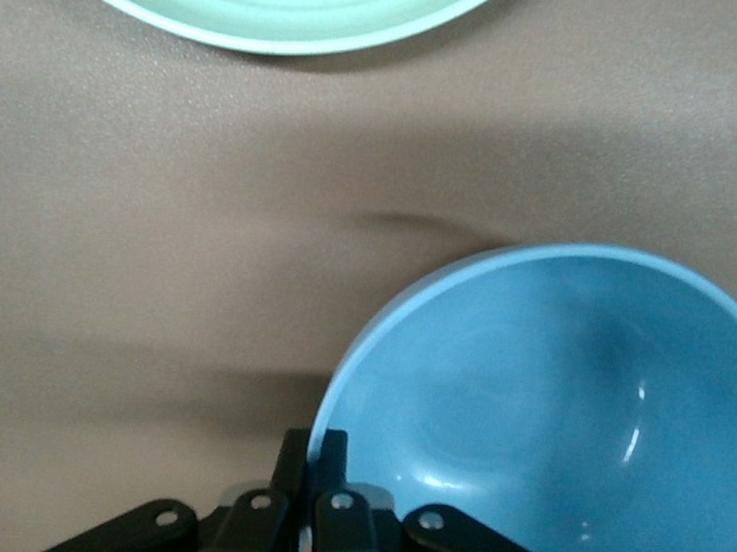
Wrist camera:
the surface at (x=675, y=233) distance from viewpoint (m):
0.186
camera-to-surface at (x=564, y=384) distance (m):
0.198
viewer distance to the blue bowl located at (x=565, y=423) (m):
0.202
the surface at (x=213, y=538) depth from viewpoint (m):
0.110
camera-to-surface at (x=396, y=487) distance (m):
0.195
